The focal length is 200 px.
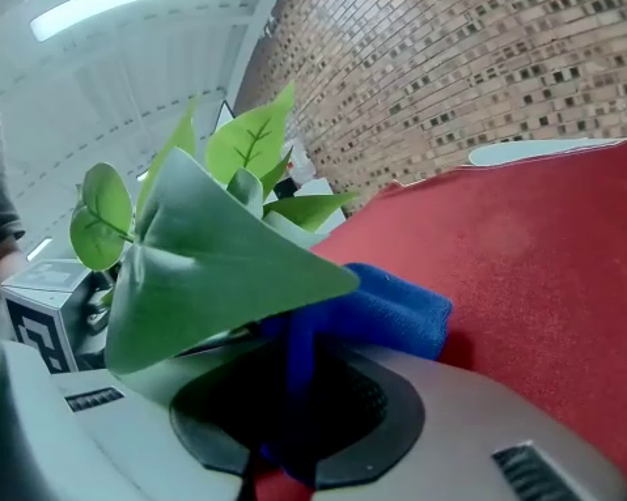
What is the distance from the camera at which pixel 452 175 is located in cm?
37.1

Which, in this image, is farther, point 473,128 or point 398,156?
point 398,156

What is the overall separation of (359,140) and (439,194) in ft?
5.064

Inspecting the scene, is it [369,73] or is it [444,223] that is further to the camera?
[369,73]

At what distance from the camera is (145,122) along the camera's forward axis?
2253 millimetres

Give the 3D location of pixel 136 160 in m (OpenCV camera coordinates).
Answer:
(-3.854, -1.915, 3.104)

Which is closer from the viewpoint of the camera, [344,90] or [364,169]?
[344,90]

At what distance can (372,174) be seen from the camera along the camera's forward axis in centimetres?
174.1

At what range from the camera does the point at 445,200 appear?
306 mm

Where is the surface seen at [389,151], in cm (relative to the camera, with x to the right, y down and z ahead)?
(63.7, -80.8, 146.4)

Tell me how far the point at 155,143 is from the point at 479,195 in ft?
16.380

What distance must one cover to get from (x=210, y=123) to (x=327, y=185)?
12.327 feet

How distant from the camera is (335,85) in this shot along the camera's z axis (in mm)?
1386

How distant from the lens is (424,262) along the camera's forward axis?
0.717ft

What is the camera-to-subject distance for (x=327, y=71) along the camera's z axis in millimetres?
1332

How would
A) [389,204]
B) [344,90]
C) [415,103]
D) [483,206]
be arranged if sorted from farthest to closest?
[344,90] → [415,103] → [389,204] → [483,206]

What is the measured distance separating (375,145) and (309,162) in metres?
0.772

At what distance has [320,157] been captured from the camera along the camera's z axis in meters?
2.102

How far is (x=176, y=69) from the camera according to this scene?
171.2cm

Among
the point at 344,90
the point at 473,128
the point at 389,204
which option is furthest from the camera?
the point at 344,90

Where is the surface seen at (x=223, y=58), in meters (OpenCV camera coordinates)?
(-1.330, -2.895, 2.010)

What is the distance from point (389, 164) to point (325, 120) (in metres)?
0.785

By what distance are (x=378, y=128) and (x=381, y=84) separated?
0.349m
